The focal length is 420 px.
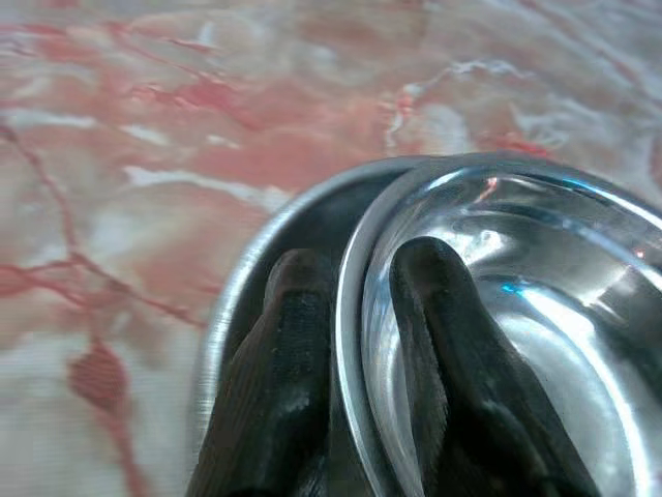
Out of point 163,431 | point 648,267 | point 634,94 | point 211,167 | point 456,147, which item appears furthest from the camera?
point 634,94

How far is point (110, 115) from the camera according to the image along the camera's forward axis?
196mm

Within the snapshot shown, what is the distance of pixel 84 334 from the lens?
5.22 inches

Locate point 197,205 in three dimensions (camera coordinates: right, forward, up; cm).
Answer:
(-5.7, 17.3, 1.8)

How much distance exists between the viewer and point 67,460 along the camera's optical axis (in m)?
0.112

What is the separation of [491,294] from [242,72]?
0.180 m

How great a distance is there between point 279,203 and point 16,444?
0.385 ft

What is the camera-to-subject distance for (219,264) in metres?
0.157

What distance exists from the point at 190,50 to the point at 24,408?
0.665ft

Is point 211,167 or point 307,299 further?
point 211,167

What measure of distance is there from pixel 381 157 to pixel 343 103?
47 millimetres

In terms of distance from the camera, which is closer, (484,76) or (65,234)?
(65,234)

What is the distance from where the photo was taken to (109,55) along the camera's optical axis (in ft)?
0.736

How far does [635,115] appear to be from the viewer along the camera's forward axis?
0.990 feet

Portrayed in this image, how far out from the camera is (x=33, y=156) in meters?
0.172

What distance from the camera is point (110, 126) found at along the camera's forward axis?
0.191m

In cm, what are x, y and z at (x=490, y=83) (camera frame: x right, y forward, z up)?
(10.8, 28.7, 11.4)

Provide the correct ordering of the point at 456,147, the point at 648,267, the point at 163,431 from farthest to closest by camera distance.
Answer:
1. the point at 456,147
2. the point at 648,267
3. the point at 163,431

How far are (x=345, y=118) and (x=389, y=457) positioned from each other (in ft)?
0.621

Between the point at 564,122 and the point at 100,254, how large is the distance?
28.0 cm

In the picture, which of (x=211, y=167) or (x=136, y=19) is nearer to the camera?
(x=211, y=167)

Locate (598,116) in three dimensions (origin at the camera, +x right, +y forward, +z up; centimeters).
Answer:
(18.4, 28.9, 9.2)

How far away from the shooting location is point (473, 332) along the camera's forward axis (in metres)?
0.066
